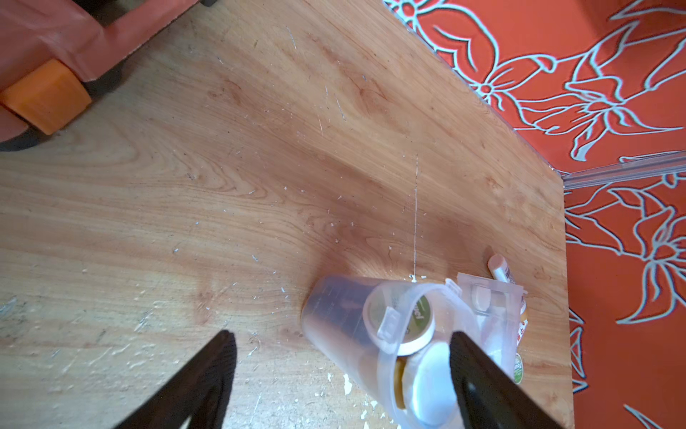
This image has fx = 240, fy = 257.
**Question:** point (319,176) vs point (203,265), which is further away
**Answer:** Point (319,176), I'd say.

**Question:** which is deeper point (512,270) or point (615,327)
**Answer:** Point (615,327) is further.

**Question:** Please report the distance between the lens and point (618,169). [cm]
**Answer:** It's 63.9 cm away.

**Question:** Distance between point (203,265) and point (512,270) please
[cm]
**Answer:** I'd say 52.3 cm.

